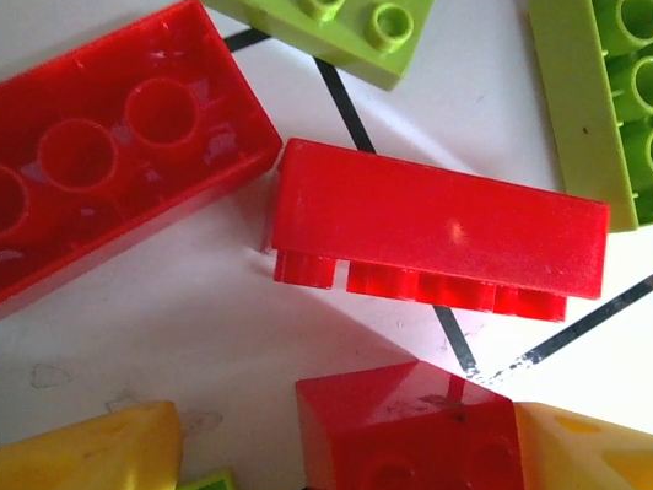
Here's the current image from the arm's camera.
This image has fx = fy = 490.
* **pixel 268,21 camera range:** 108 mm
* **pixel 221,242 range from camera:** 108 mm
* **farther from lens, pixel 387,274 or pixel 494,125:** pixel 494,125
* **pixel 440,70 camera depth:** 122 mm
* **pixel 235,113 depth:** 88 mm
* **3D distance between pixel 440,70 and pixel 221,242:** 69 mm
* **pixel 33,345 depth estimate:** 100 mm
